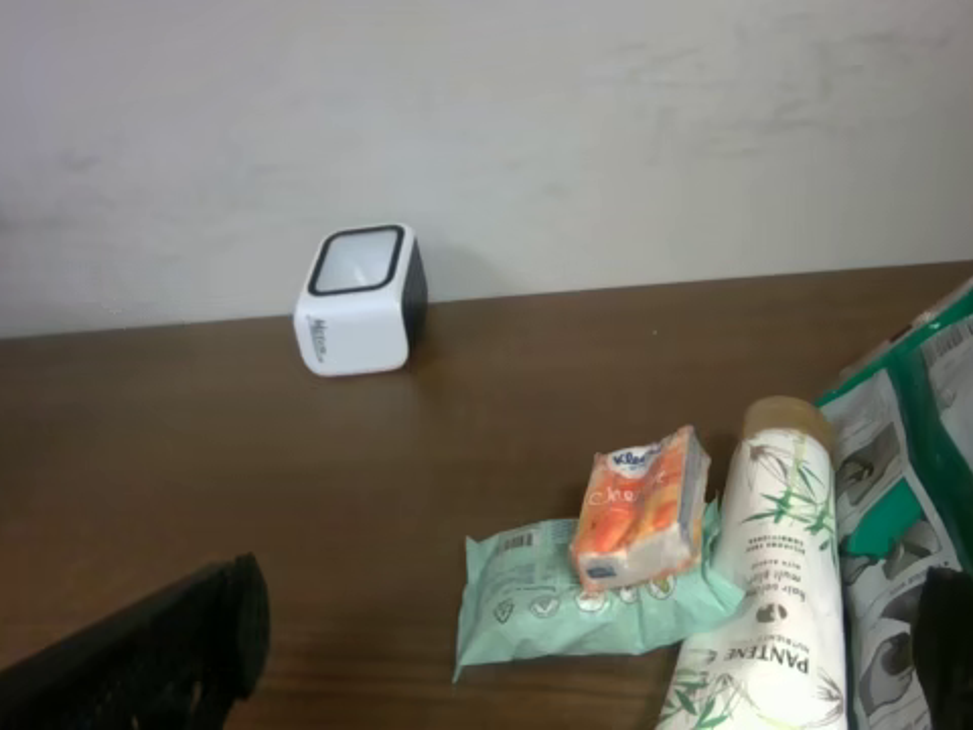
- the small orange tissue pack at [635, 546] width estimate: 5.3 centimeters
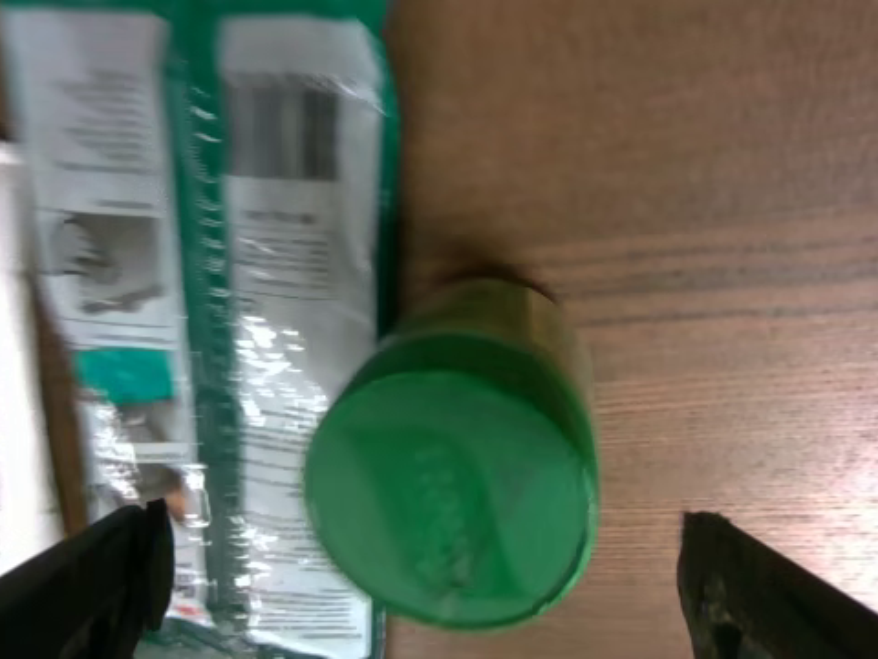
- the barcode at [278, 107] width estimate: 3.3 centimeters
